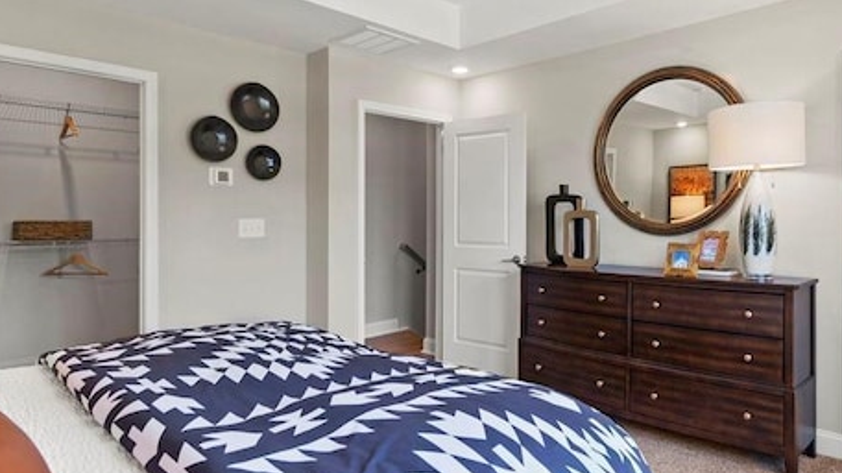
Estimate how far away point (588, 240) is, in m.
3.65
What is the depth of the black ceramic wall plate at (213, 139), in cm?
353.1
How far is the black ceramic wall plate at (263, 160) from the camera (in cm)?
376.2
